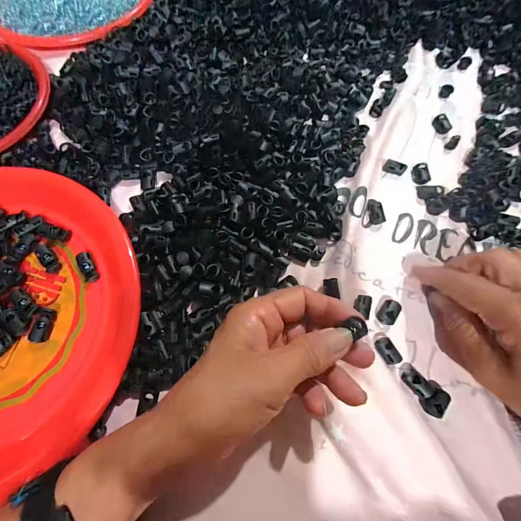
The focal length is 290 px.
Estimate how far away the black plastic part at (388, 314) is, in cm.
24.6
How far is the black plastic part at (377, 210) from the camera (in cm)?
28.1
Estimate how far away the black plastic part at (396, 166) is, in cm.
29.8
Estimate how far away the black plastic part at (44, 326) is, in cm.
24.1
